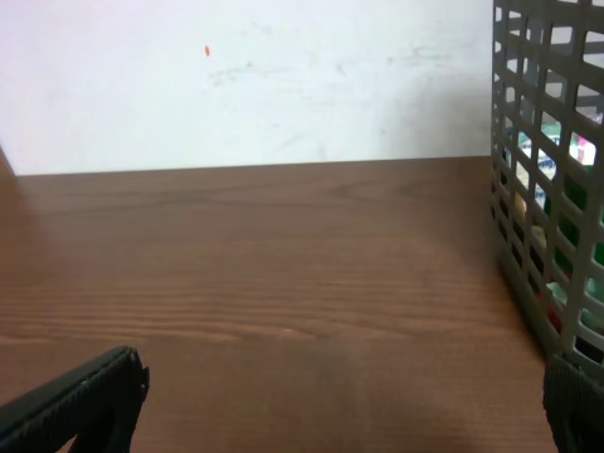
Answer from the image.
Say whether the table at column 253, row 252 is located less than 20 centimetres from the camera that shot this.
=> no
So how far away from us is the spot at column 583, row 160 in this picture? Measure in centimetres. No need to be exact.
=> 19 centimetres
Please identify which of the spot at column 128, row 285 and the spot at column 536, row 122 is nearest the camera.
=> the spot at column 536, row 122
